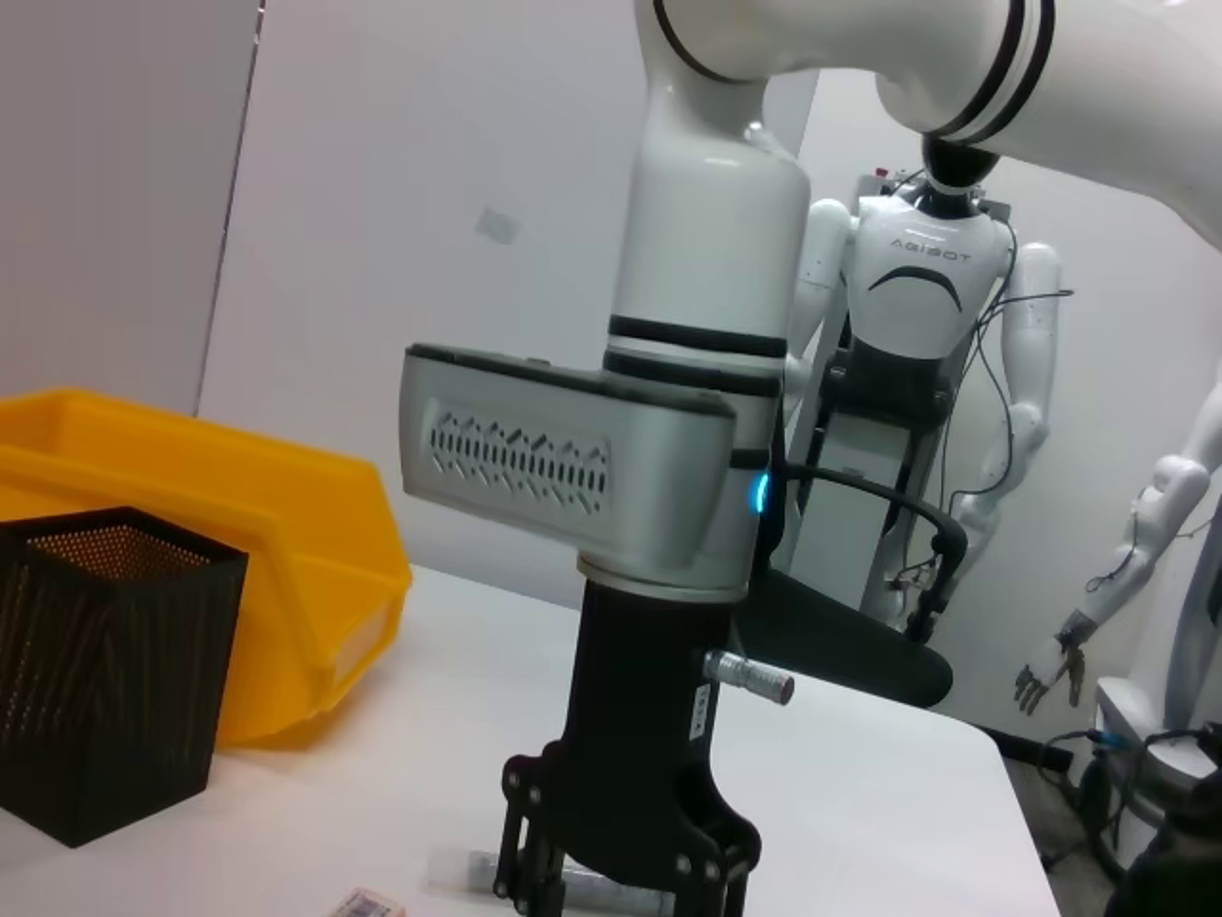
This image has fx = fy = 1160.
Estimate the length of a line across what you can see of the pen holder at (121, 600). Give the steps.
Actual span ≈ 13.5 cm
Edges: (123, 509), (123, 826)
Span in the image = 826 - 509 = 317 px
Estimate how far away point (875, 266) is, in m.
2.375
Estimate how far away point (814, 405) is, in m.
2.625
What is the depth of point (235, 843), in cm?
47.7
